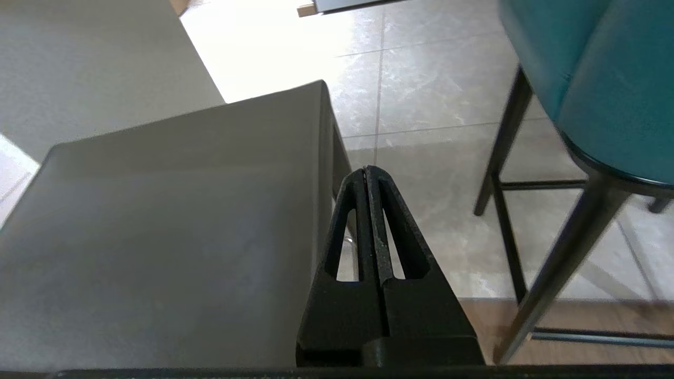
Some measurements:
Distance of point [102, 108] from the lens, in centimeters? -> Roughly 72.7 centimeters.
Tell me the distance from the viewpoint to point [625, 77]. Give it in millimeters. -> Roughly 226 millimeters.
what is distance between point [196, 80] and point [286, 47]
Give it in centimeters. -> Roughly 94.3 centimeters.
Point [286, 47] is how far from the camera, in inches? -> Roughly 73.0 inches.
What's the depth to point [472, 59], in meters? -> Roughly 1.384 meters.
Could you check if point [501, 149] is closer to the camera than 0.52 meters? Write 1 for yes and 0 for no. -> 0
